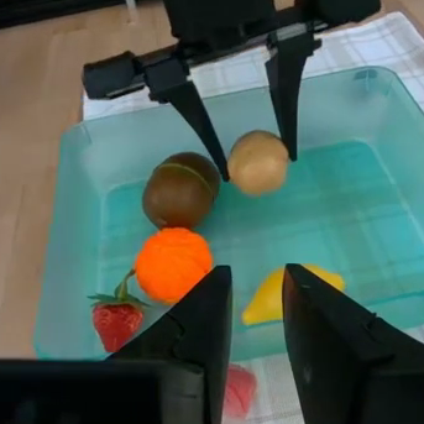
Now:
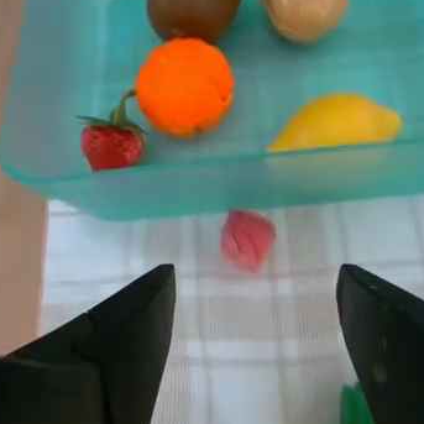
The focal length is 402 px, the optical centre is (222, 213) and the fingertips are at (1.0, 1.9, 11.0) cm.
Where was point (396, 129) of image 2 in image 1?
[342, 287]
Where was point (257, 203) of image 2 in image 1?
[239, 357]
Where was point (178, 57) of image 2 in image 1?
[168, 244]
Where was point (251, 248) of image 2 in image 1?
[238, 399]
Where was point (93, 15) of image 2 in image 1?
[97, 202]
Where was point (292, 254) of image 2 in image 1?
[272, 398]
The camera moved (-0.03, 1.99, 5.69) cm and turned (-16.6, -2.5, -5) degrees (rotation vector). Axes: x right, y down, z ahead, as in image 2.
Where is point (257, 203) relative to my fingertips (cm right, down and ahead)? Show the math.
Match in image 1: (239, 357)
Lens distortion: small
Without the rotation = (239, 357) rotated by (16.6, 2.5, 5) degrees = (248, 237)
Shift in y = 237 - 203 = 34 px
Pixels from centre = 237 - 213 = 24 px
Depth = (focal length * move down - pixels from centre * move ahead) / shift = (402 * 1.99 - 24 * 5.69) / 34 = (799.98 - 136.56) / 34 = 663.42 / 34 = 19.5 cm
Right of the camera = (x - centre x) * depth / focal length = (257 - 222) * 19.5 / 402 = 1.7 cm
Down from the camera = (y - centre y) * depth / focal length = (203 - 213) * 19.5 / 402 = -0.5 cm
Offset = (right, down, depth) - fingertips = (1.7, -0.5, 19.5) - (1.0, 1.9, 11.0) = (0.7, -2.4, 8.5) cm
Would closing now pinch that exact spot? no
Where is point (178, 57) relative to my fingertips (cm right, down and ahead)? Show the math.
Match in image 1: (168, 244)
Lens distortion: small
Without the rotation = (168, 244) rotated by (16.6, 2.5, 5) degrees = (188, 122)
Shift in y = 122 - 57 = 65 px
Pixels from centre = 122 - 213 = -91 px
Depth = (focal length * move down - pixels from centre * move ahead) / shift = (402 * 1.99 - (-91) * 5.69) / 65 = (799.98 - (-517.79)) / 65 = 1317.77 / 65 = 20.3 cm
Right of the camera = (x - centre x) * depth / focal length = (178 - 222) * 20.3 / 402 = -2.2 cm
Down from the camera = (y - centre y) * depth / focal length = (57 - 213) * 20.3 / 402 = -7.9 cm
Offset = (right, down, depth) - fingertips = (-2.2, -7.9, 20.3) - (1.0, 1.9, 11.0) = (-3.2, -9.8, 9.3) cm
Would closing now pinch that exact spot? no
